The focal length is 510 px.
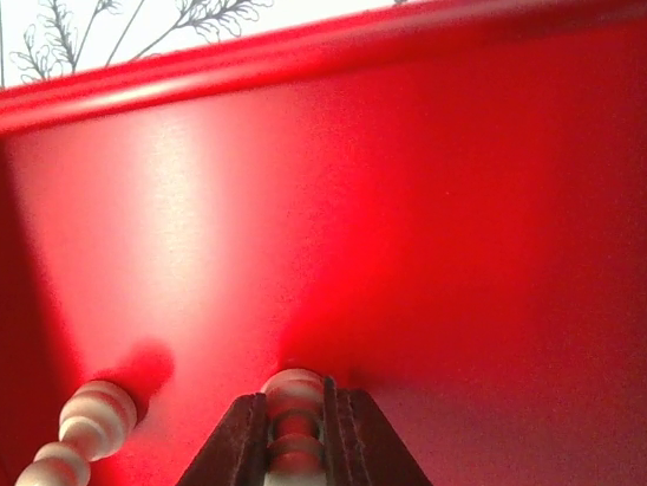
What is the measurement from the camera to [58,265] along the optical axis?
10.0 centimetres

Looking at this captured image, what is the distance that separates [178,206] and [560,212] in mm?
67

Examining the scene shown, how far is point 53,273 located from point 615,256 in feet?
0.346

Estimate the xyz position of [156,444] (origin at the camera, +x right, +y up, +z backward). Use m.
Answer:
(-0.038, -0.045, -0.112)

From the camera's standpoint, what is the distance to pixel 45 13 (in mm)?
88

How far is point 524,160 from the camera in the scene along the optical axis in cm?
8.4

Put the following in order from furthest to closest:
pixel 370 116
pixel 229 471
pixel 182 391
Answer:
pixel 182 391 → pixel 370 116 → pixel 229 471

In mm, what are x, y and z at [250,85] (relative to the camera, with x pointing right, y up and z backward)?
(-12, 27, -85)

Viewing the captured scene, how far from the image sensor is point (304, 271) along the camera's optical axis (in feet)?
0.310

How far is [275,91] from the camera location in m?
0.085

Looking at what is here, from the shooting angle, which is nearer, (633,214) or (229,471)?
(229,471)

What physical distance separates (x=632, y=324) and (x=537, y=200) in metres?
0.029

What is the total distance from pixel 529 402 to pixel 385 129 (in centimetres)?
5.8

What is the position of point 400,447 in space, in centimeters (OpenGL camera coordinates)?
(1.0, -2.8, -7.0)

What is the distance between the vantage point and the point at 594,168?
84 millimetres

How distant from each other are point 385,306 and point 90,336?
62 millimetres

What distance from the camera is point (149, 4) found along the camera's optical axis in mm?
86

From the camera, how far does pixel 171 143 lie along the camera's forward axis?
9.0 centimetres

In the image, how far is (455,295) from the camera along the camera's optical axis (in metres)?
0.093

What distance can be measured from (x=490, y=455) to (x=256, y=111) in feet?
0.264

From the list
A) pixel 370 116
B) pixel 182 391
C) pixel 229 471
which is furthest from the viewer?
pixel 182 391

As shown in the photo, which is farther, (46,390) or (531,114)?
(46,390)

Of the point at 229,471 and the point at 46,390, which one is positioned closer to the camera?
the point at 229,471
